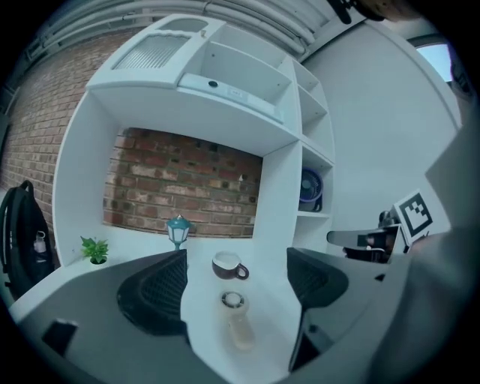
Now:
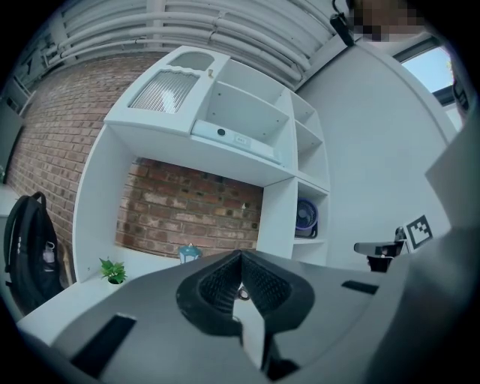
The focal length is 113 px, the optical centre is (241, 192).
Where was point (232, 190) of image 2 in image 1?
[227, 160]
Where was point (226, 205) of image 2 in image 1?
[221, 177]
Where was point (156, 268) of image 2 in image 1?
[146, 246]
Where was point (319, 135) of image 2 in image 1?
[323, 105]
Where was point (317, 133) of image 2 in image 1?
[322, 103]
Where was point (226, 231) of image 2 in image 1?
[221, 205]
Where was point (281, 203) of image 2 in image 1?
[283, 171]
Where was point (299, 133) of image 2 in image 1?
[302, 100]
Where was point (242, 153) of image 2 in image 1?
[238, 106]
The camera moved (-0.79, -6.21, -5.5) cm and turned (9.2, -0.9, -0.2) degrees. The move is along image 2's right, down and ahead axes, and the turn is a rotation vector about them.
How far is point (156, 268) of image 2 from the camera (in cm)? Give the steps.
Match in image 1: (146, 246)
Lens distortion: too large to triangulate
Depth ~ 38.0 cm
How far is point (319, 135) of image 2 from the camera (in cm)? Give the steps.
Match in image 1: (323, 105)
Lens distortion: too large to triangulate
Depth ~ 63.4 cm
